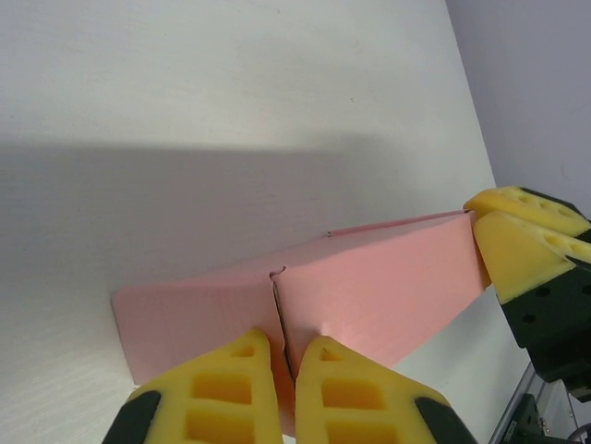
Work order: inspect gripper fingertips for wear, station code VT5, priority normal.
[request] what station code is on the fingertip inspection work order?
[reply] VT5
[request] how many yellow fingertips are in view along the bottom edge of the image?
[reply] There are two along the bottom edge.
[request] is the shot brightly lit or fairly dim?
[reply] Fairly dim, with soft shadows
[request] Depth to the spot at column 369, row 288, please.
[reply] around 11.4 centimetres
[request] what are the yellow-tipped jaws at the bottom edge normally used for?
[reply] They're gripper fingers, used for grasping and holding objects.
